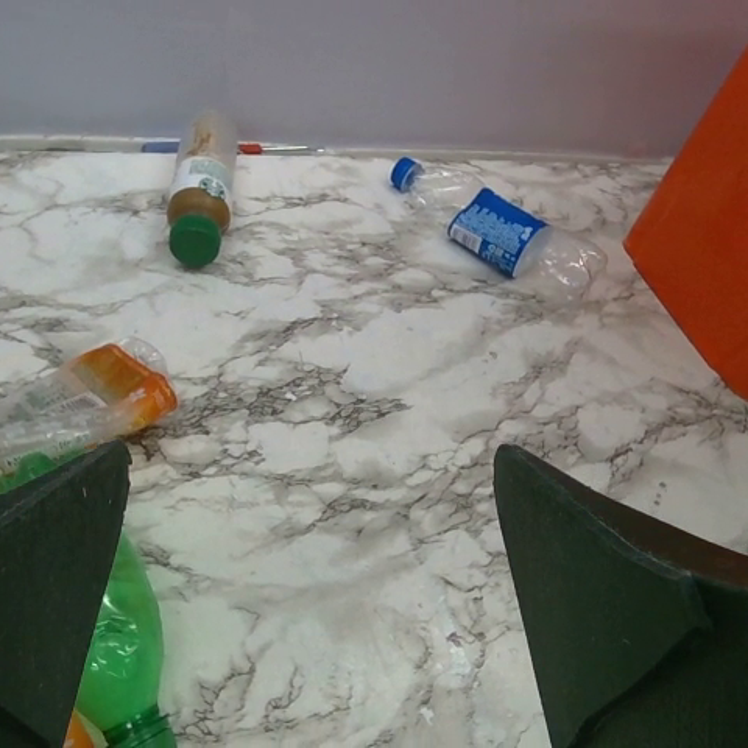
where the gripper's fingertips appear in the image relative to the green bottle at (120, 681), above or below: Above
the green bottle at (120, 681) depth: 28.0 centimeters
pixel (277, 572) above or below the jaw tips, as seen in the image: Below
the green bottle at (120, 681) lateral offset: Left: 9.4 centimeters
